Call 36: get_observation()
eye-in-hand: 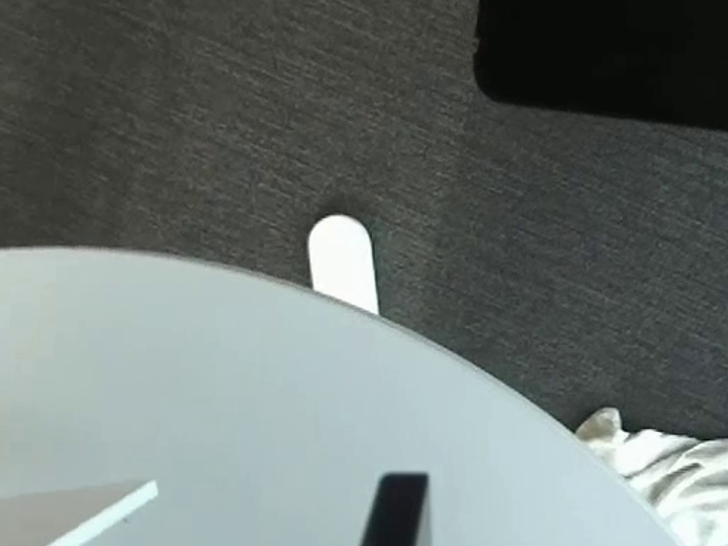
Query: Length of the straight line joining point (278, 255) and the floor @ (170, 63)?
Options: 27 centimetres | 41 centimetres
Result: 27 centimetres
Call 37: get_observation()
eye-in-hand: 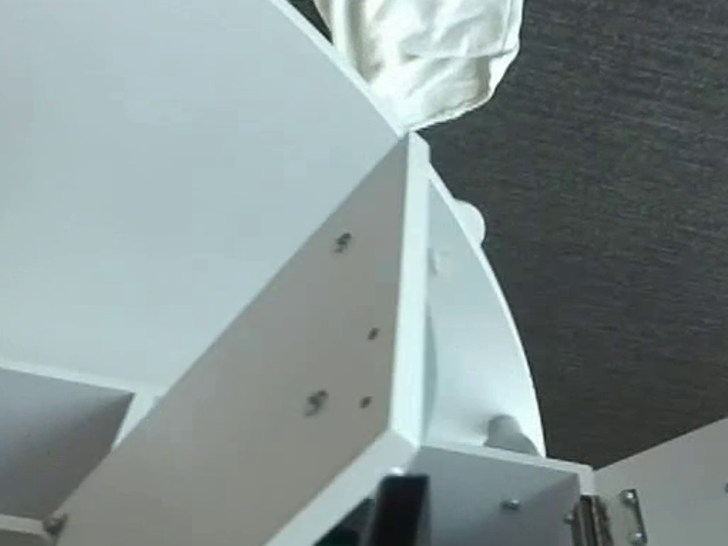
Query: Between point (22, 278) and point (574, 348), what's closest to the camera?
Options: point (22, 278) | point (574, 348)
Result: point (22, 278)
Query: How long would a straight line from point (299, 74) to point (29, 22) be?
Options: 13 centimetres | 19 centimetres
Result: 13 centimetres
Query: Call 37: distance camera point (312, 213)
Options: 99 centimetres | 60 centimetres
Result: 60 centimetres
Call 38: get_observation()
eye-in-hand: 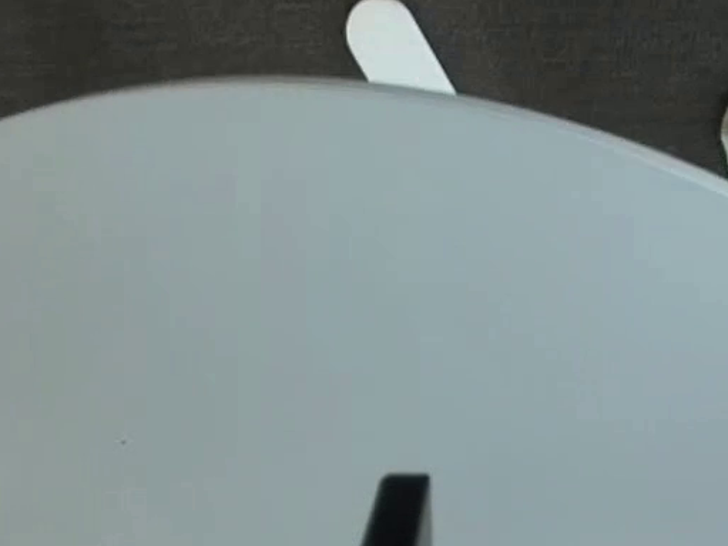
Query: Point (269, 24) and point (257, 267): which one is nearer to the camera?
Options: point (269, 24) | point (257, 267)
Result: point (257, 267)
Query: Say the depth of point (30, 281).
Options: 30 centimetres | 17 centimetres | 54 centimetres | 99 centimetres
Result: 54 centimetres
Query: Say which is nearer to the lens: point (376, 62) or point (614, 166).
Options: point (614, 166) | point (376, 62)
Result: point (614, 166)
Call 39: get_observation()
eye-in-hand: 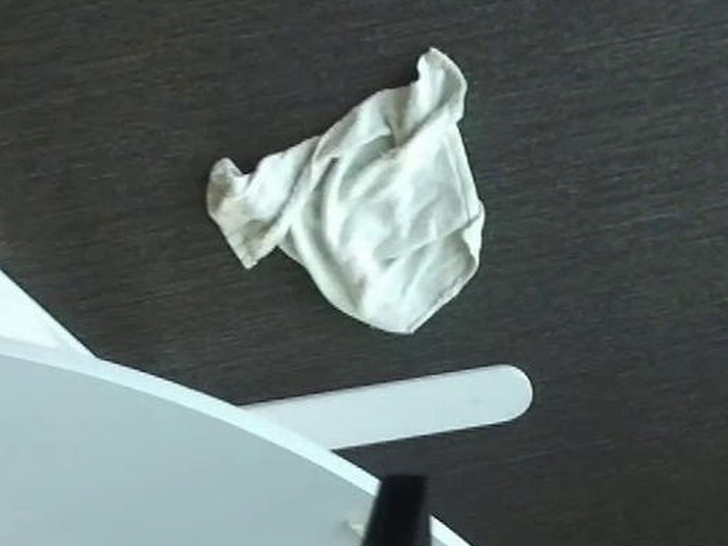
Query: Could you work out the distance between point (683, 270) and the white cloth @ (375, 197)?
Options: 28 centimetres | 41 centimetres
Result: 41 centimetres
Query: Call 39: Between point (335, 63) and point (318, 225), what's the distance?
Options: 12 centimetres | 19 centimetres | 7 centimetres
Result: 19 centimetres
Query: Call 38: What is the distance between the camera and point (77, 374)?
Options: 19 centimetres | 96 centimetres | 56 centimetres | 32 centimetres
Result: 56 centimetres
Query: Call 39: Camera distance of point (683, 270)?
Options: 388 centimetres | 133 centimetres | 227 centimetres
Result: 133 centimetres
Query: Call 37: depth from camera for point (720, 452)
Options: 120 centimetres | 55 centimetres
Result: 55 centimetres
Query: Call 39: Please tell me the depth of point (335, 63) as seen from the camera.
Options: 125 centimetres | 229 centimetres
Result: 125 centimetres
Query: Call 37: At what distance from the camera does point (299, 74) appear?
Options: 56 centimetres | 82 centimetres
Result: 56 centimetres
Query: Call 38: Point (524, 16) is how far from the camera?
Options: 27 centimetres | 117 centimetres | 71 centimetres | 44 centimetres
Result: 117 centimetres
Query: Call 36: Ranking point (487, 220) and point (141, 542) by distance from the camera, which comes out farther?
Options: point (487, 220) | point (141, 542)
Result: point (487, 220)
